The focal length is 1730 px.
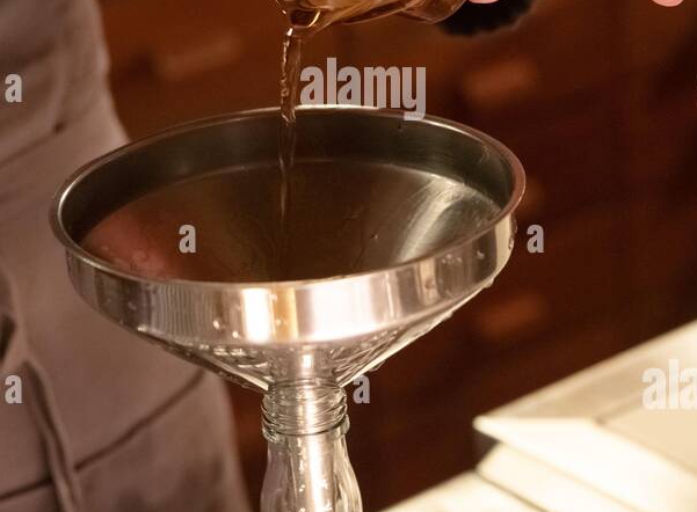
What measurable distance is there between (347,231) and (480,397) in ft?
6.31

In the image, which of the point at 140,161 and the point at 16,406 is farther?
the point at 16,406

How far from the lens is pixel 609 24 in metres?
2.65

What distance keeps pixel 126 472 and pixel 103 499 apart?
0.09 ft

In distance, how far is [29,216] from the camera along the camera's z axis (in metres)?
1.21

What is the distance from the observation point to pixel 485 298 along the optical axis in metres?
2.60

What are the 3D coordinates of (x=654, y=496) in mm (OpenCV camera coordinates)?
(186, 146, 1060)

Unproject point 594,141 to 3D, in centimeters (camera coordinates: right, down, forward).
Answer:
(39, -18, 271)

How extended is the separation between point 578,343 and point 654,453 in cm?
169

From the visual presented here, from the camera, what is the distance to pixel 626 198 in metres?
2.78

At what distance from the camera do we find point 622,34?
2.67 m

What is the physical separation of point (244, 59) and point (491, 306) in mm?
593

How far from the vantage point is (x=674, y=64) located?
276 cm

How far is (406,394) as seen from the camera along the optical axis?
2.57m

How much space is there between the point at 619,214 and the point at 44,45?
1.70 metres

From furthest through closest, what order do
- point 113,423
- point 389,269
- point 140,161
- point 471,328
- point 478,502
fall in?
point 471,328 > point 113,423 > point 478,502 > point 140,161 > point 389,269

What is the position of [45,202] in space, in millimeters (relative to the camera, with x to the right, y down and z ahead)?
(-212, -38, 1213)

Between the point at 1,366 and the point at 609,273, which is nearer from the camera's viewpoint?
the point at 1,366

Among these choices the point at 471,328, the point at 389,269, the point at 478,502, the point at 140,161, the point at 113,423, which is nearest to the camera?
the point at 389,269

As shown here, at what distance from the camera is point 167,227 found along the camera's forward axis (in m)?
0.76

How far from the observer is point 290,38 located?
34.1 inches

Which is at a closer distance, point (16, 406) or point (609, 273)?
point (16, 406)

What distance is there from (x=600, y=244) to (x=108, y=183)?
2.08 metres
